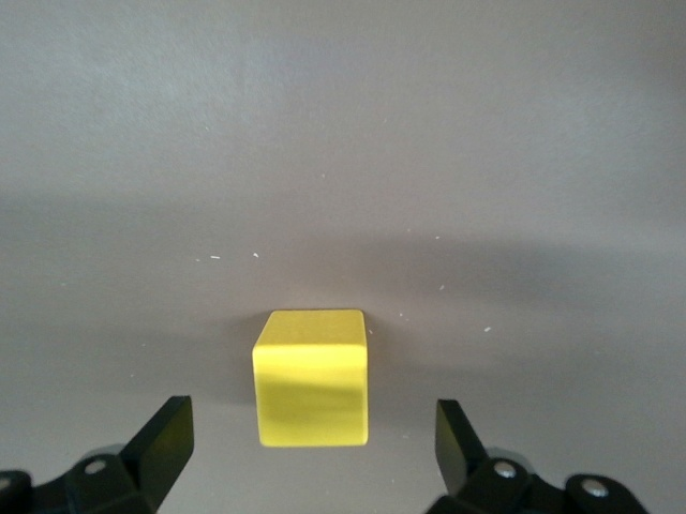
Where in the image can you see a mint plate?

not found

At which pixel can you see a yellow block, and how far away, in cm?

x=312, y=376, 17.7 centimeters

